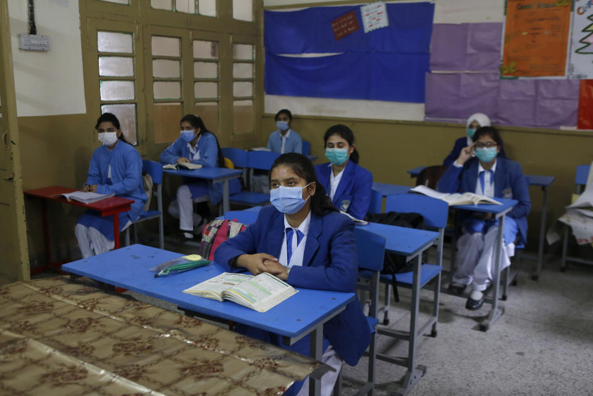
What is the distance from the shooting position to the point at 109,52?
4.86m

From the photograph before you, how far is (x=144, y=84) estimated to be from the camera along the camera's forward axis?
5.23 m

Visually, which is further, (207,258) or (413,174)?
(413,174)

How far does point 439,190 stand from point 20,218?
3039 mm

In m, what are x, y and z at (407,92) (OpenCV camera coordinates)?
(1.20, -1.13, 5.79)

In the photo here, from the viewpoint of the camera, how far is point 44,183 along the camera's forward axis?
4.48m

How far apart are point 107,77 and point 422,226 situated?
125 inches

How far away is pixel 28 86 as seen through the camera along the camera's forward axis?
4.25 m

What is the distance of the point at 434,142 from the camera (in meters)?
5.67

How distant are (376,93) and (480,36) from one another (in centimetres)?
124

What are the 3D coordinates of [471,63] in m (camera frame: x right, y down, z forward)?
(1.74, -1.33, 5.35)

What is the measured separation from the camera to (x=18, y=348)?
158 cm

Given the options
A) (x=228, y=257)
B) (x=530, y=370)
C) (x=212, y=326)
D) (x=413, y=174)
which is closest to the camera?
(x=212, y=326)

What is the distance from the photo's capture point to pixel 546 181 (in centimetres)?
460

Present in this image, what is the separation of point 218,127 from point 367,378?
4079 millimetres

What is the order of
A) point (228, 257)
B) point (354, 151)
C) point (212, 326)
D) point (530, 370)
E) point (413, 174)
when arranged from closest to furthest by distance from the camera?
point (212, 326), point (228, 257), point (530, 370), point (354, 151), point (413, 174)

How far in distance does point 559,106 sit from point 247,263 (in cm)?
401

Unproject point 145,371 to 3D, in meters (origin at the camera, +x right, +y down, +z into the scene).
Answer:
(-0.42, 0.48, 1.48)

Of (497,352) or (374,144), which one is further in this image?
(374,144)

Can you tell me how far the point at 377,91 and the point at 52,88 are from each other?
3305 mm

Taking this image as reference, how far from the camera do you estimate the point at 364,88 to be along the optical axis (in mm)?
6074

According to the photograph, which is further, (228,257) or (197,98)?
(197,98)

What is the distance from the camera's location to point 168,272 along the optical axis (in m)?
2.11
